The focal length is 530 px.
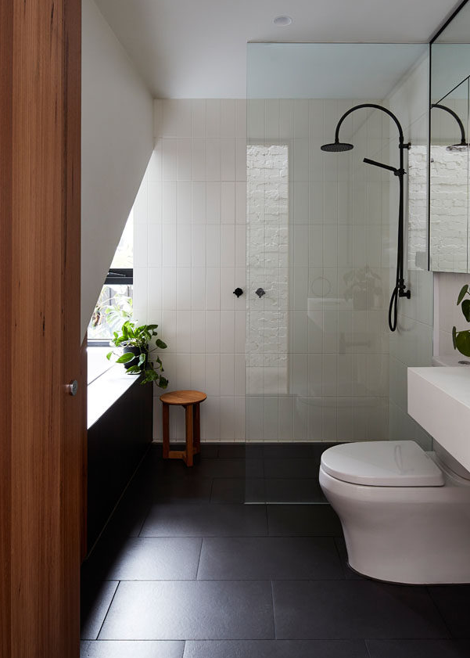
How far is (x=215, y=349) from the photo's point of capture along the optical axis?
12.5ft

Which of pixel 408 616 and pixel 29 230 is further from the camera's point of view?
pixel 408 616

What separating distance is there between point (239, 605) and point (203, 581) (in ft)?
0.70

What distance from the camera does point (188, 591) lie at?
7.13 ft

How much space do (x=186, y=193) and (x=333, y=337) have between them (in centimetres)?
162

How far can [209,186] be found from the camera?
3.69m

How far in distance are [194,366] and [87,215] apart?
1.72 meters

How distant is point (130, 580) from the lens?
7.40 ft

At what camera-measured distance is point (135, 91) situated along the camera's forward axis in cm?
308

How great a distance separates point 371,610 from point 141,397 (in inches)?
78.9

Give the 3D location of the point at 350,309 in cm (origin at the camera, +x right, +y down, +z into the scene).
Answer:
(59, -10, 270)

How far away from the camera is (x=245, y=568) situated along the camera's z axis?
232cm

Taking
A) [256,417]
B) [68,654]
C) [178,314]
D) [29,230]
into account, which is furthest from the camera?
[178,314]

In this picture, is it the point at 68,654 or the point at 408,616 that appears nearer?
the point at 68,654

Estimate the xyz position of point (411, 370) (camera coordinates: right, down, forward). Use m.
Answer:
(0.66, 0.15, 1.99)

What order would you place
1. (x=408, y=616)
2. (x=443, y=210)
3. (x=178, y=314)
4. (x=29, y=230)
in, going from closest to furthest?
(x=29, y=230)
(x=408, y=616)
(x=443, y=210)
(x=178, y=314)

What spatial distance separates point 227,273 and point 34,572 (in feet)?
9.10

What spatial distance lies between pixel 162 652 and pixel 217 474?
1501mm

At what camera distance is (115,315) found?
4.01 metres

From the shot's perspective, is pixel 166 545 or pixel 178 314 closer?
pixel 166 545

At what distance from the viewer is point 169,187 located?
369 centimetres

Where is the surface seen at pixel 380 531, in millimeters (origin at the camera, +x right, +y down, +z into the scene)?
(581, 802, 2167)

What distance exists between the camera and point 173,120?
12.0ft
